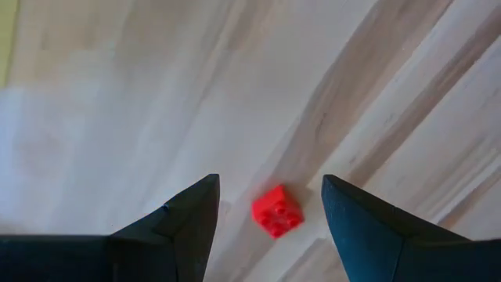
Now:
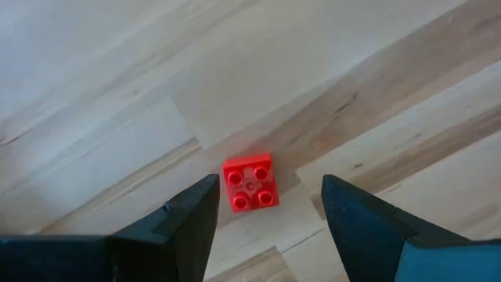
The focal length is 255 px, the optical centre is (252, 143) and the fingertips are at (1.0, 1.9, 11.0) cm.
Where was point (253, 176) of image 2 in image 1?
[276, 208]
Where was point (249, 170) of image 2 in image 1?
[271, 205]
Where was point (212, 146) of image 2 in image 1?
[237, 198]
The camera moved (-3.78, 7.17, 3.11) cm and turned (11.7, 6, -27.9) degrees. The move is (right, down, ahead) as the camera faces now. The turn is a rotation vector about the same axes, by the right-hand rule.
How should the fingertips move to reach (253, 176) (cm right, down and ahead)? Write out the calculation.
Match in image 1: (276, 208)
Lens distortion: small
With the camera's turn undone = (276, 208) rotated by (-11.7, -6, 27.9) degrees = (202, 263)
Shift in y = 263 - 176 = 87 px
Pixels from centre = 263 - 143 = 120 px
Depth = (focal length × move down - pixels from centre × move ahead) / shift = (255 × 7.17 - 120 × 3.11) / 87 = (1828.35 - 373.2) / 87 = 1455.15 / 87 = 16.7 cm
Right of the camera = (x - centre x) × depth / focal length = (253 - 252) × 16.7 / 255 = 0.1 cm
Down from the camera = (y - centre y) × depth / focal length = (176 - 143) × 16.7 / 255 = 2.2 cm
Offset = (right, down, depth) - fingertips = (0.1, 2.2, 16.7) - (1.0, 1.9, 11.0) = (-0.9, 0.3, 5.7) cm
Between the fingers? no
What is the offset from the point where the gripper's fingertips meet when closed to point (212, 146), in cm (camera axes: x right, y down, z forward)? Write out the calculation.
Match in image 1: (237, 198)
Lens distortion: small
With the camera's turn undone = (237, 198) rotated by (-11.7, -6, 27.9) degrees = (170, 234)
Shift in y = 234 - 146 = 88 px
Pixels from centre = 234 - 143 = 91 px
Depth = (focal length × move down - pixels from centre × move ahead) / shift = (255 × 7.17 - 91 × 3.11) / 88 = (1828.35 - 283.01) / 88 = 1545.34 / 88 = 17.6 cm
Right of the camera = (x - centre x) × depth / focal length = (212 - 252) × 17.6 / 255 = -2.8 cm
Down from the camera = (y - centre y) × depth / focal length = (146 - 143) × 17.6 / 255 = 0.2 cm
Offset = (right, down, depth) - fingertips = (-2.8, 0.2, 17.6) - (1.0, 1.9, 11.0) = (-3.8, -1.7, 6.6) cm
Between the fingers? no
